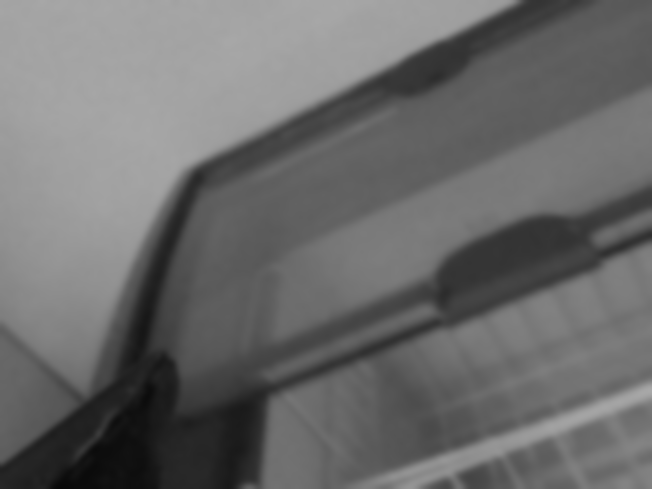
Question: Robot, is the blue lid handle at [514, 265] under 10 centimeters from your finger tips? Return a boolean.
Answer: False

